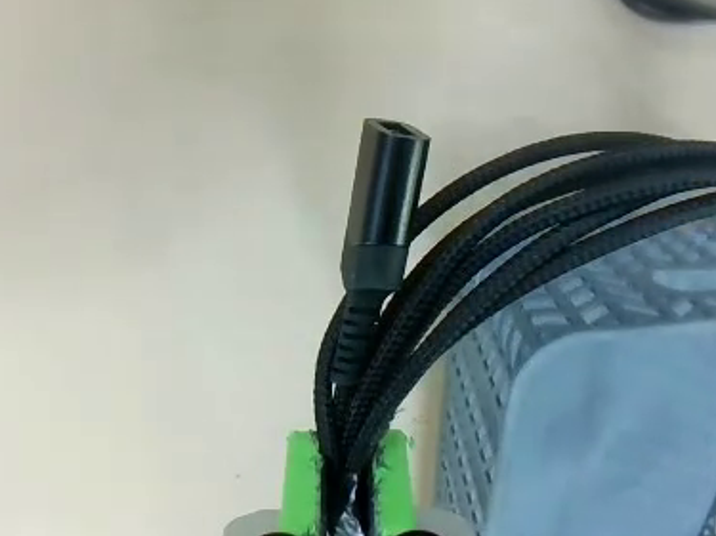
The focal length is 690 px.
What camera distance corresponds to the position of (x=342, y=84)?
0.952ft

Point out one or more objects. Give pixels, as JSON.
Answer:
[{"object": "braided cable", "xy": [388, 193]}]

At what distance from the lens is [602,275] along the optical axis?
0.25 meters

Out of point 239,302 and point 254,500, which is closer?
point 239,302

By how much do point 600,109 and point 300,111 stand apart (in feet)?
0.45

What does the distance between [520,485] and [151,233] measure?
25.3 centimetres

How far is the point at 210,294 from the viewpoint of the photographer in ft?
1.07

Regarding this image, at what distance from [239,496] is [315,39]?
25.6 centimetres

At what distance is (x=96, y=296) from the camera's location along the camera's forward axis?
12.68 inches

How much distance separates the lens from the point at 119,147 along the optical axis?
292 millimetres

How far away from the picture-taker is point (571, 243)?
12.7cm

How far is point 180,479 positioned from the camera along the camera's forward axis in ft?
1.23

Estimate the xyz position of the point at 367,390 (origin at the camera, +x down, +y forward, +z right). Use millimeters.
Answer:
(23, 130, 2)

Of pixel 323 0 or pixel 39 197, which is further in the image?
pixel 39 197

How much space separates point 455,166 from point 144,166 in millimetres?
140

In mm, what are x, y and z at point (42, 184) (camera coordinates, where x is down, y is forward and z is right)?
(-39, 295, -145)

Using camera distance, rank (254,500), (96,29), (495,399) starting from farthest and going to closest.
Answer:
1. (254,500)
2. (96,29)
3. (495,399)

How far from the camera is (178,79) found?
28.2cm
